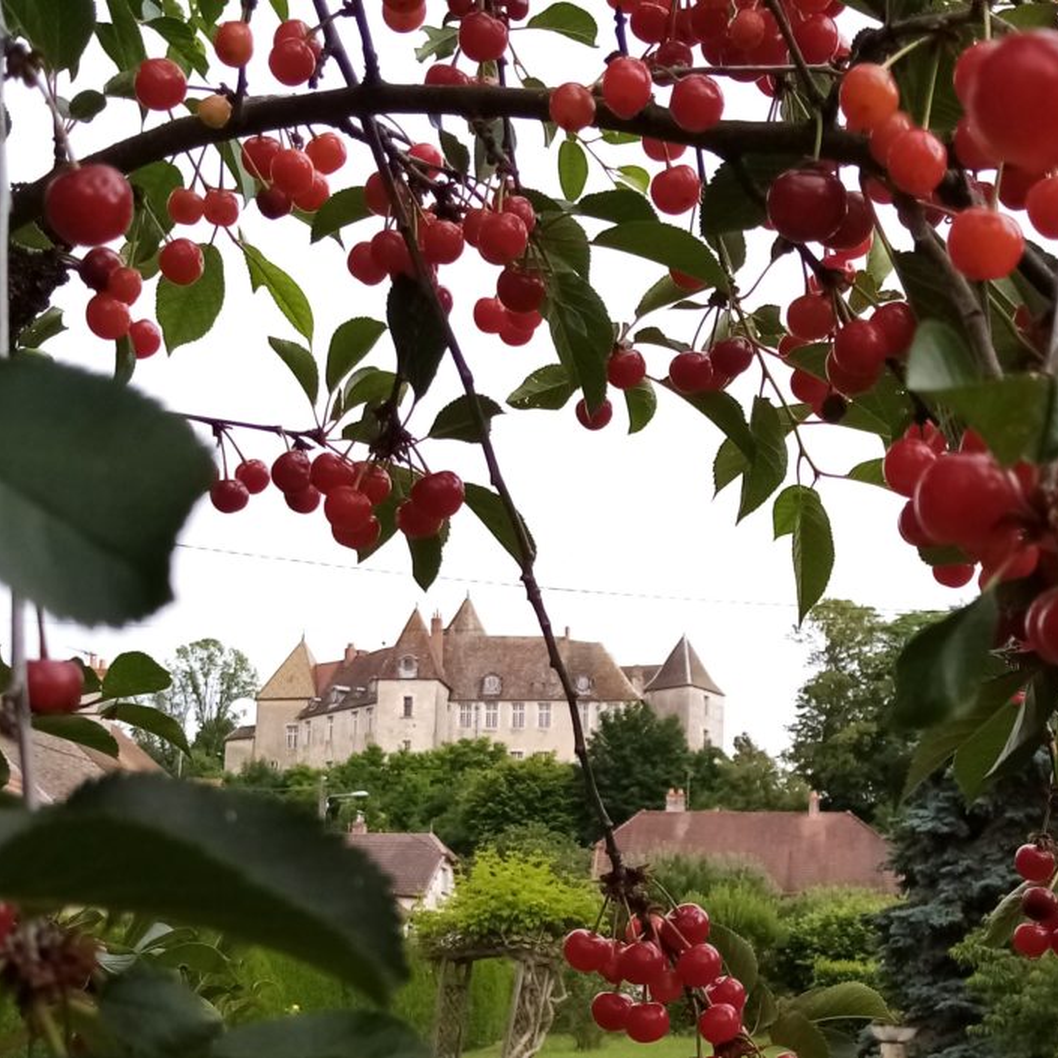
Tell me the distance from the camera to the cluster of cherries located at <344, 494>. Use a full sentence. From where the picture was taken, the cluster of cherries located at <344, 494> is about 73.7 cm away.
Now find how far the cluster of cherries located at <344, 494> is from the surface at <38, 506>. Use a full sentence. The cluster of cherries located at <344, 494> lies at a distance from the surface at <38, 506> of about 37.6 cm.
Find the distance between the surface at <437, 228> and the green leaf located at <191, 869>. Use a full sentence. Measured point to point, the surface at <437, 228> and the green leaf located at <191, 869> are 43.7 cm apart.
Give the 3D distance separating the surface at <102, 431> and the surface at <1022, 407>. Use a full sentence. The distance of the surface at <102, 431> from the surface at <1022, 407> is about 18.2 cm.
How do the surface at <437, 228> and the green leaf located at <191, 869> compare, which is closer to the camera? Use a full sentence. Of the green leaf located at <191, 869> and the surface at <437, 228>, the one nearer the lens is the green leaf located at <191, 869>.
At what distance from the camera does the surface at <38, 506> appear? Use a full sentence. Relative to the camera, the surface at <38, 506> sits at a depth of 36.1 cm.
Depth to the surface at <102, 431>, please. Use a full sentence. The range from the camera to the surface at <102, 431> is 36.5 cm.
